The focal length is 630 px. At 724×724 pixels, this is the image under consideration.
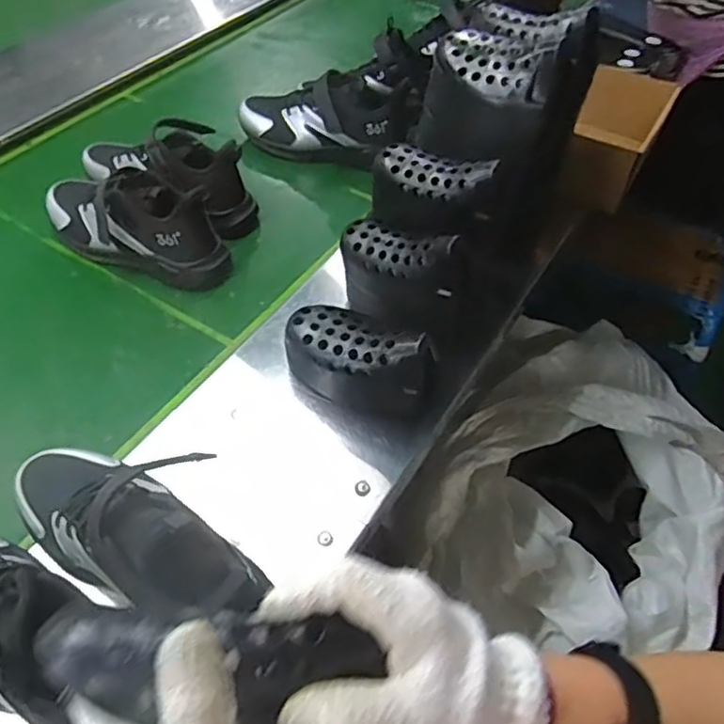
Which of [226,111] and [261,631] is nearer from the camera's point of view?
[261,631]

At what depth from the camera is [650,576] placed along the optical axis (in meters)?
0.911

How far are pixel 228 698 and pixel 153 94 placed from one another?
1.070 metres

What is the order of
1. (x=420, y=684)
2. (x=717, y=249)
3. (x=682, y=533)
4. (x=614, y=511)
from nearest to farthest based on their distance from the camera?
(x=420, y=684) < (x=682, y=533) < (x=614, y=511) < (x=717, y=249)

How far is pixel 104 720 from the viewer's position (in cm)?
27.5

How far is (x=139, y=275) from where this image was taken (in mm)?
798

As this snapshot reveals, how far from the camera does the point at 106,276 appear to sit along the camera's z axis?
0.795 m

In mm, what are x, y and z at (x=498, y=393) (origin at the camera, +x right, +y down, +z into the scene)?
(198, 46, 908)

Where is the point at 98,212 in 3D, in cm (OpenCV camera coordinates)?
(-32.0, -18.2, 76.0)

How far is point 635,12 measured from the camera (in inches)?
46.66

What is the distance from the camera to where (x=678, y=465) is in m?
0.939

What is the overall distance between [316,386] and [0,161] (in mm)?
664

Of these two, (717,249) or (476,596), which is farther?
(717,249)

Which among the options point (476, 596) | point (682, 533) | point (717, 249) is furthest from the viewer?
point (717, 249)

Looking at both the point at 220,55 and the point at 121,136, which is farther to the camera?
the point at 220,55

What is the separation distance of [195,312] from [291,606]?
0.528 metres

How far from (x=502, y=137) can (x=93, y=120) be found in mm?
693

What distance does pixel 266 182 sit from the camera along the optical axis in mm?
923

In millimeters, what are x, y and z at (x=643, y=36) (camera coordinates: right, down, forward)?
(482, -558, 1071)

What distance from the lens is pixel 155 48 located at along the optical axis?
1222mm

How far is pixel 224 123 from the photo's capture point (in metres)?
1.012

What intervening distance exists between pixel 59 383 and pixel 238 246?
0.963ft

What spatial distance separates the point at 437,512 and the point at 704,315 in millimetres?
622
